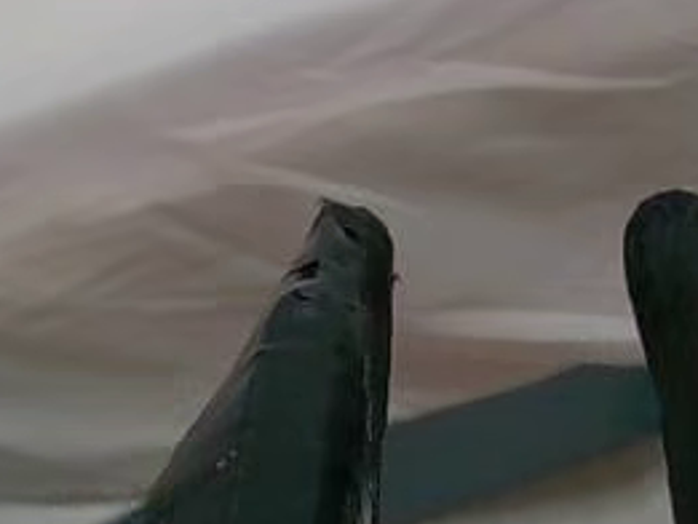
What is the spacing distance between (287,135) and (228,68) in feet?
0.08

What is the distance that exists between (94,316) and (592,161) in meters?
0.15

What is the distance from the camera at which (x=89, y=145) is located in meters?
0.29

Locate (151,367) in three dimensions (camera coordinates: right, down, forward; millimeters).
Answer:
(-61, 32, 341)

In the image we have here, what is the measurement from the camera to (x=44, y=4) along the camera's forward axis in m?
0.30

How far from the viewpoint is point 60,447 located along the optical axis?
0.36 metres

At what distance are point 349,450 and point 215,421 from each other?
0.034ft

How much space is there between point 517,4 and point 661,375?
199 millimetres

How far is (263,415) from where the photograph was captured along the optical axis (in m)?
0.07

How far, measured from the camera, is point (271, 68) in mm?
282

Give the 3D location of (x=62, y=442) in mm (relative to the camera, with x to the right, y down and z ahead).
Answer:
(-91, 57, 359)

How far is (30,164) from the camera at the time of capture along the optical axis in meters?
0.29

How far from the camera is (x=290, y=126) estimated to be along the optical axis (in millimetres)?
288

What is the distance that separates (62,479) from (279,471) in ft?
1.06

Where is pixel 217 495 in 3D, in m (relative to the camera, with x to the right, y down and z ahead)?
(-0.008, 0.014, 0.070)

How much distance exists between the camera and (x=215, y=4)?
286mm

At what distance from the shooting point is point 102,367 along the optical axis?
0.34 m

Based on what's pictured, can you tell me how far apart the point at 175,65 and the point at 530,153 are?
0.10m
